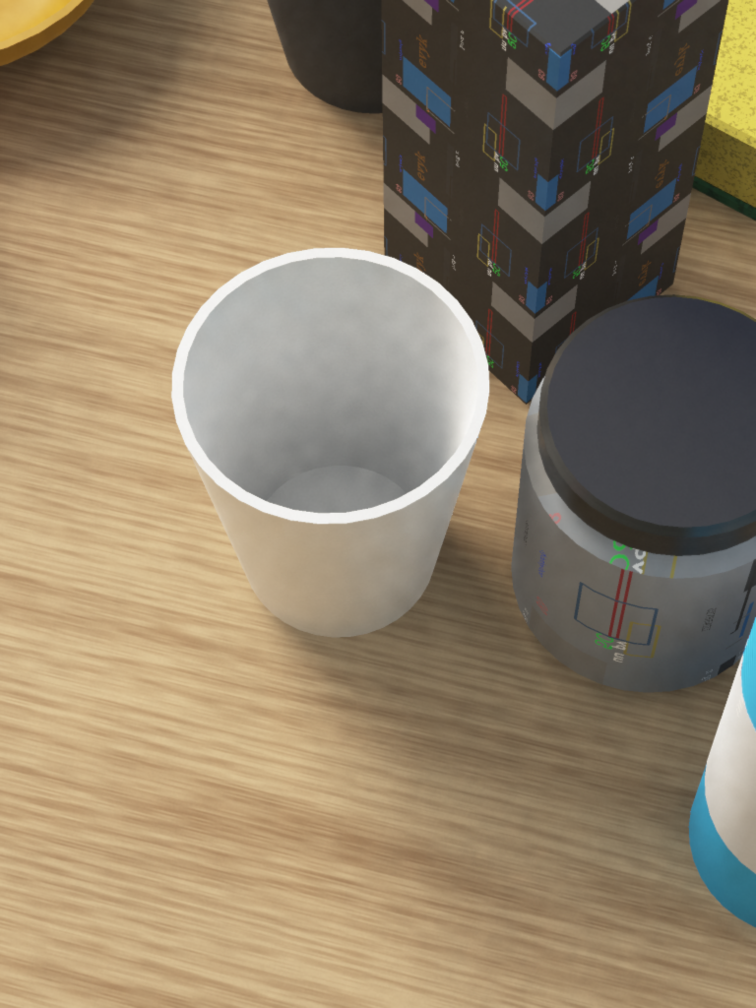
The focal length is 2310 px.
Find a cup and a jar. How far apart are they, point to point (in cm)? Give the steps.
Cup: at (333, 429), depth ≈ 70.2 cm
Jar: at (643, 495), depth ≈ 59.9 cm
Gap across the image ≈ 8.5 cm
Depth gap = 70.2 − 59.9 = 10.3 cm
Straight-line distance = √(gap across the image² + depth gap²) = √(8.5² + 10.3²) = 13.4 cm
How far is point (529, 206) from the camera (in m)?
0.64
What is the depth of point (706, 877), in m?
0.66
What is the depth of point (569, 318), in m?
0.70
